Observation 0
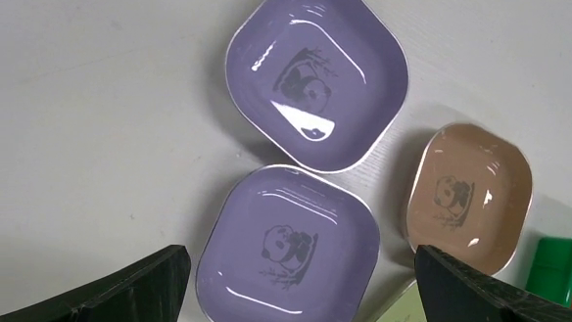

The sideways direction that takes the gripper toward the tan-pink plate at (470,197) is right.
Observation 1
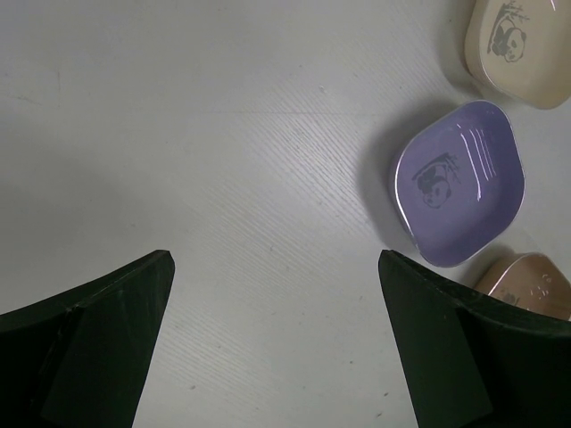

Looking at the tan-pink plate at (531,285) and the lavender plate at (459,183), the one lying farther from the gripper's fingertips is the tan-pink plate.
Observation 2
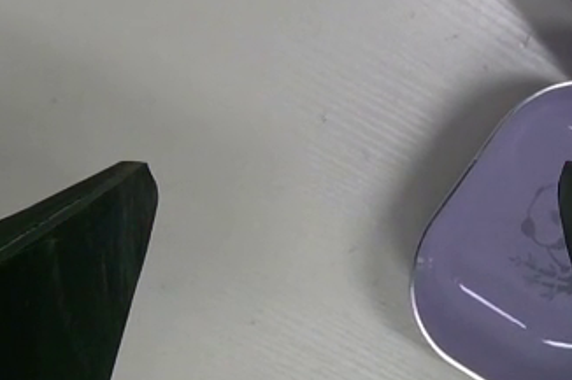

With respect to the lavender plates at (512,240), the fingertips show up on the left side of the frame.
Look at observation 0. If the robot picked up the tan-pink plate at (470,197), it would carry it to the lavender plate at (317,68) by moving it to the left in the frame.
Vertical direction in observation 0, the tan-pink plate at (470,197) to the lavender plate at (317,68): up.
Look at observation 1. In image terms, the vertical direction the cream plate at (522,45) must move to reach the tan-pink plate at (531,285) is down.
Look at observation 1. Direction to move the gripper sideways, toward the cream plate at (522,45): right.
